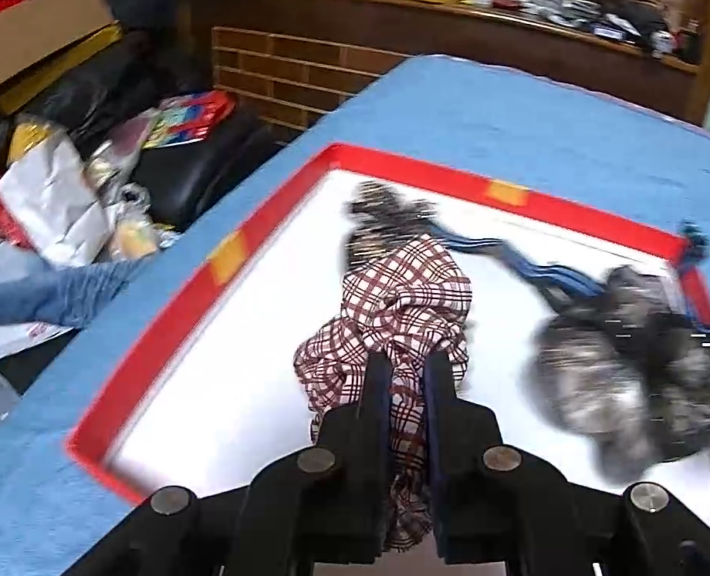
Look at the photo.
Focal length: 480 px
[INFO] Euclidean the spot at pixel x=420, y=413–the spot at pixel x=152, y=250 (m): 0.786
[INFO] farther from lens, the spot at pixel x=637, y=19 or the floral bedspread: no floral bedspread in view
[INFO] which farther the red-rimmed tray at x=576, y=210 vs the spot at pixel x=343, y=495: red-rimmed tray at x=576, y=210
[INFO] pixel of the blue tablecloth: x=568, y=129
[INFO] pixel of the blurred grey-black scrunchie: x=630, y=368
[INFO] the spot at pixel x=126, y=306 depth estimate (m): 0.239
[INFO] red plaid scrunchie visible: true
